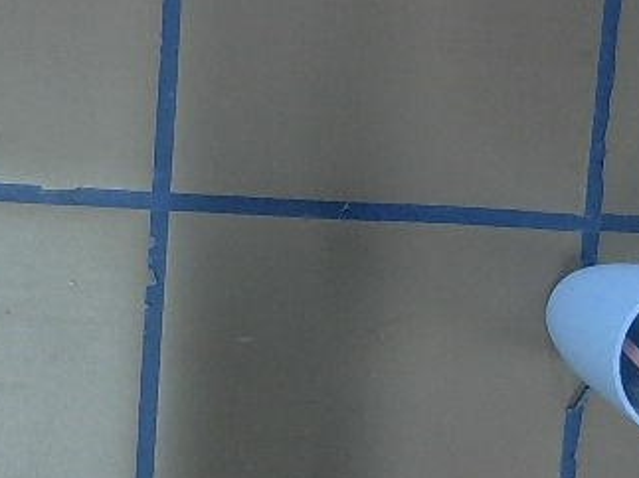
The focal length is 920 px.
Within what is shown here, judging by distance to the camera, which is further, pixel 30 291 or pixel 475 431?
pixel 475 431

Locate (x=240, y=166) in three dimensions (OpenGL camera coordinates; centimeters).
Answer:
(-4.3, 3.9, -49.2)

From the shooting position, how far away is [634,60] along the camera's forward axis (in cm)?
52.0

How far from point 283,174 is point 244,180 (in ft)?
0.071

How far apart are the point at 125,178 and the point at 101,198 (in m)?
0.017

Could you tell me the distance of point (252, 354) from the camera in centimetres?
50.5

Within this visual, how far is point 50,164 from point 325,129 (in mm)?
148

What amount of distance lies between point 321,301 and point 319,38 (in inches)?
5.62

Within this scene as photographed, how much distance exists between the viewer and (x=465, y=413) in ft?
1.735

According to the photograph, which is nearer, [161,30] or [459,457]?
[161,30]

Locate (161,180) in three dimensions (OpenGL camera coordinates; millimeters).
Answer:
(-85, 31, -485)

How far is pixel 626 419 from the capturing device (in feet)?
1.789

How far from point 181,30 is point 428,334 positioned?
21.5 centimetres

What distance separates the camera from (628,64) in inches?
20.48

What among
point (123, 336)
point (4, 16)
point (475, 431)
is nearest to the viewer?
point (4, 16)

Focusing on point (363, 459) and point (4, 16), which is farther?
point (363, 459)

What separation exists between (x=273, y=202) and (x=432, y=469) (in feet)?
0.578

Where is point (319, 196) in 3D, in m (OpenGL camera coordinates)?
(0.000, 0.023, -0.501)

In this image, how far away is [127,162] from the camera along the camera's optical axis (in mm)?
481

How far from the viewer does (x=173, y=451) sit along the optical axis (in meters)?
0.504

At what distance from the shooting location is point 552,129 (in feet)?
1.697

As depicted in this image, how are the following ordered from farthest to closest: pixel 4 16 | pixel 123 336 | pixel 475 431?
1. pixel 475 431
2. pixel 123 336
3. pixel 4 16

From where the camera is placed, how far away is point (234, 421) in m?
0.508
